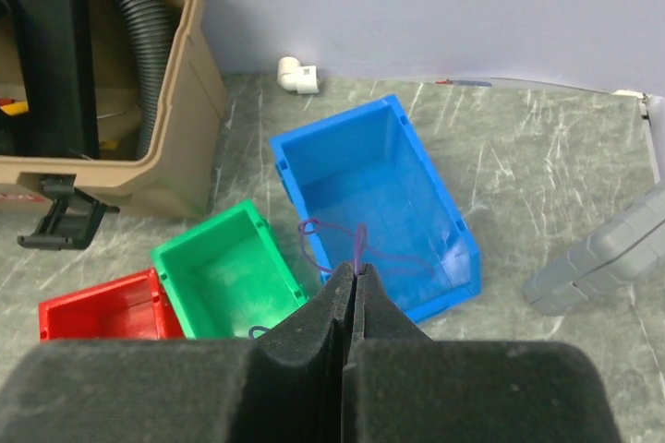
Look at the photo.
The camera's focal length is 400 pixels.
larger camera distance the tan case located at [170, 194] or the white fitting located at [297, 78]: white fitting
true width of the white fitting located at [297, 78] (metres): 0.055
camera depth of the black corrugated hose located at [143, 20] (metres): 0.404
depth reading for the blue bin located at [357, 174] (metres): 0.542
